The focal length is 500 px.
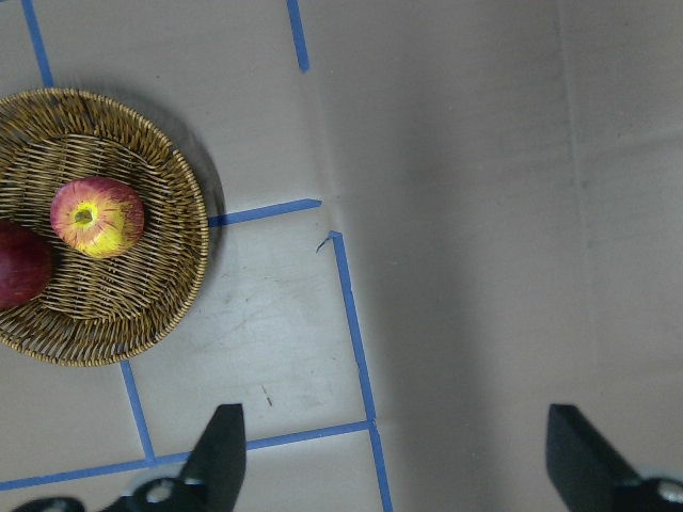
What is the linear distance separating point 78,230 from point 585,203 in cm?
46.2

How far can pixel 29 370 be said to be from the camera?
1.673ft

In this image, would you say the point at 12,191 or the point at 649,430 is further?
the point at 649,430

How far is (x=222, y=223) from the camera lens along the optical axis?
1.582 ft

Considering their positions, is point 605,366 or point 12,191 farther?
point 605,366

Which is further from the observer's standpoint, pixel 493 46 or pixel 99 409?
pixel 99 409

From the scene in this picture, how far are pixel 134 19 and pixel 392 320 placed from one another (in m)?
0.368

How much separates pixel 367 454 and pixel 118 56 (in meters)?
0.463

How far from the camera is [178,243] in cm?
48.0

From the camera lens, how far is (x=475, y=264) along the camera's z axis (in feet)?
1.615

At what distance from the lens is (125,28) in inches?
17.56

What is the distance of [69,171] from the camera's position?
0.467 meters

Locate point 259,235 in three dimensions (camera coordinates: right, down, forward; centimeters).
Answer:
(-8.9, -2.0, 48.5)

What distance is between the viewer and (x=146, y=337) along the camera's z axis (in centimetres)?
47.5

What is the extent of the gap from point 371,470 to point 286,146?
35.1 cm

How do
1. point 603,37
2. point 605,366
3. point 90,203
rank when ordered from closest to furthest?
point 90,203, point 603,37, point 605,366

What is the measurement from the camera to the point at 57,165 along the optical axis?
46.5cm

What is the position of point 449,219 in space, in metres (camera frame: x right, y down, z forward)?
(0.096, -0.036, 0.483)

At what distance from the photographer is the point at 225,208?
18.88 inches

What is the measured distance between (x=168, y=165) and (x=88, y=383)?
0.805 feet

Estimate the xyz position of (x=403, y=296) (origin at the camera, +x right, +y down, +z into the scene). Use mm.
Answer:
(53, 40, 499)

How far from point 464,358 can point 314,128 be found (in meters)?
0.275

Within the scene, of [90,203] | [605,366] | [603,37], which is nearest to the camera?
[90,203]
